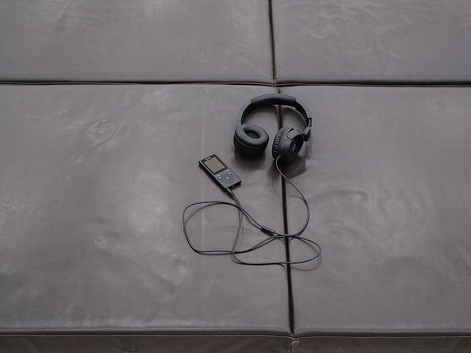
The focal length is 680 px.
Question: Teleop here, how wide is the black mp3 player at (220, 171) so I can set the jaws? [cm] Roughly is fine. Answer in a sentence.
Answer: The real-world width of the black mp3 player at (220, 171) is close to 4 centimeters.

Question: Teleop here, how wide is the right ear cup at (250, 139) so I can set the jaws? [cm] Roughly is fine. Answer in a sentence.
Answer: The real-world width of the right ear cup at (250, 139) is close to 7 centimeters.

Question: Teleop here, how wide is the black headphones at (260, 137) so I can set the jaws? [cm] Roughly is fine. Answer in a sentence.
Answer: The real-world width of the black headphones at (260, 137) is close to 17 centimeters.

